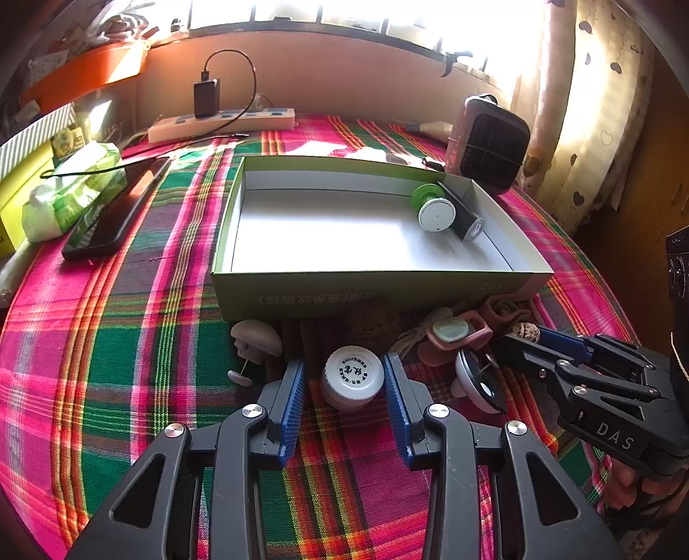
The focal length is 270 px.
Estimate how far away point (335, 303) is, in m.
0.136
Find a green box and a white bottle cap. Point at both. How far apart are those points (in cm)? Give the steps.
Green box: pixel (379, 293), depth ≈ 13.5 cm
White bottle cap: pixel (352, 377), depth ≈ 11.1 cm
Offset in the image plane ≈ 3.9 cm
Depth offset = 13.5 − 11.1 = 2.4 cm
Distance = √(offset in the image plane² + depth offset²) = √(3.9² + 2.4²) = 4.6 cm
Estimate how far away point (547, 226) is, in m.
0.328
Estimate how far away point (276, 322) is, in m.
0.140
